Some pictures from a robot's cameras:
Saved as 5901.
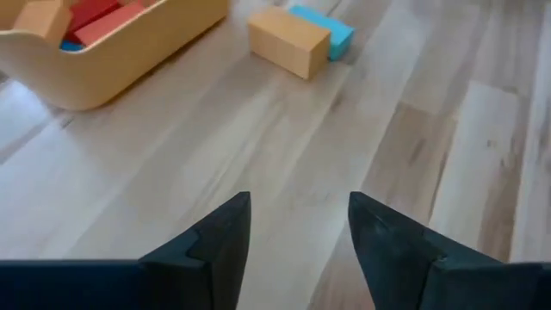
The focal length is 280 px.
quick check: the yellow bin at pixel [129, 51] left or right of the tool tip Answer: Left.
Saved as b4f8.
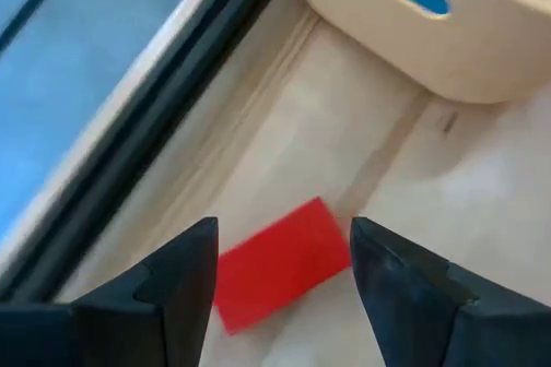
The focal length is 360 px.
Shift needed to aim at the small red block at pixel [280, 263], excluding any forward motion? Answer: Left by 0 mm, then down by 28 mm.
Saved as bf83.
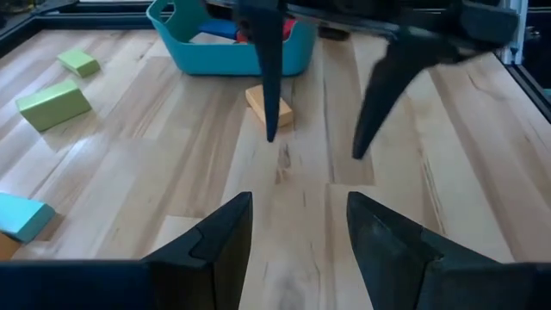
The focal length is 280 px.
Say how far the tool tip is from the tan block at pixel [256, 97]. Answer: Approximately 221 mm.
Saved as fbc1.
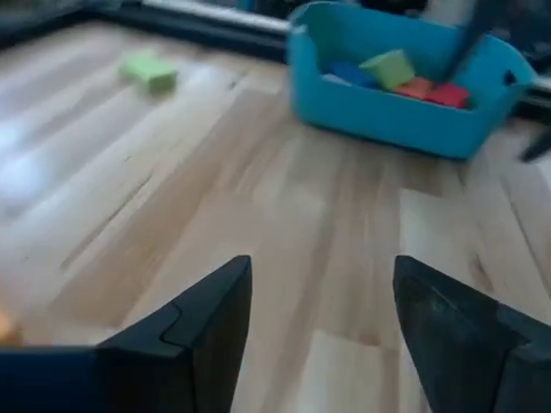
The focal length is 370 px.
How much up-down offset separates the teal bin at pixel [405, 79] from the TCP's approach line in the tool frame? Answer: Up by 51 mm.
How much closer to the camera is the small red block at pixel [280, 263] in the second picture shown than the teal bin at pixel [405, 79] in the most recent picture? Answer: 226 mm.
